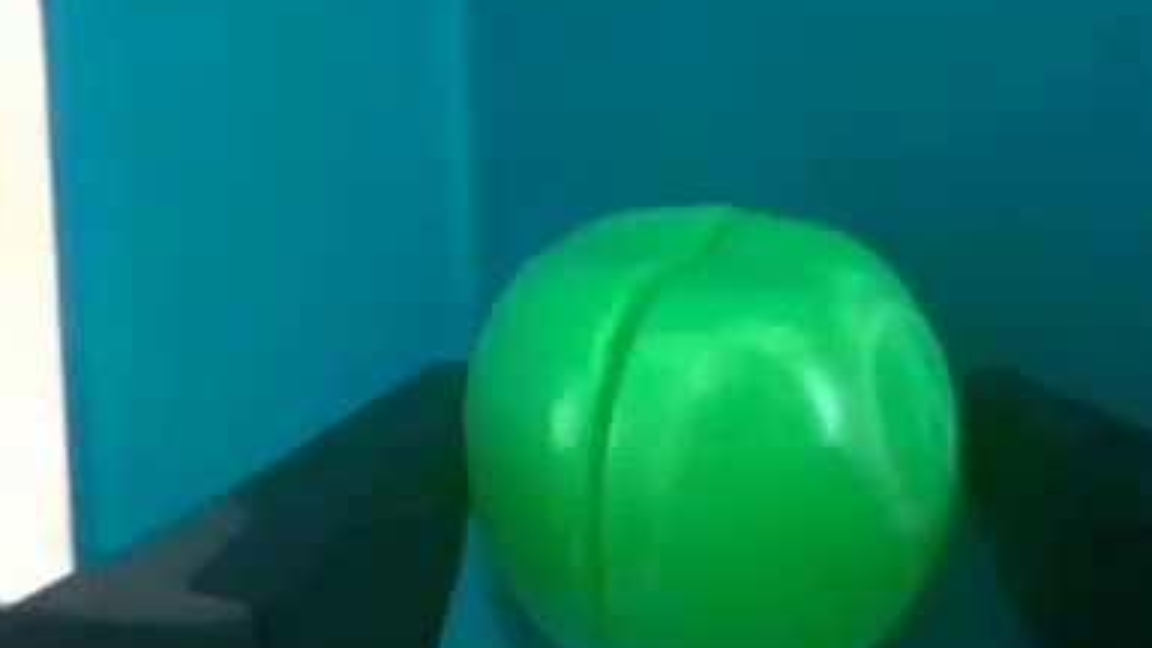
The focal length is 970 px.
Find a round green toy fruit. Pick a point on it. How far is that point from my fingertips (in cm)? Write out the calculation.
Where the fingertips would meet: pixel (703, 426), depth ~ 10.9 cm
Round green toy fruit: pixel (709, 475), depth ~ 8.4 cm
Ahead = object depth - fingertip depth = 8.4 - 10.9 = -2.5 cm
Right of the fingertips ~ -0.2 cm
Down from the fingertips ~ 0.0 cm
Total distance = sqrt(ahead**2 + right**2 + down**2) = sqrt((-2.5)**2 + (-0.2)**2 + 0.0**2) = 2.5 cm
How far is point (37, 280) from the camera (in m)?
0.148
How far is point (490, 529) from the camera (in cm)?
9.3
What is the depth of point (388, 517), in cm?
8.4
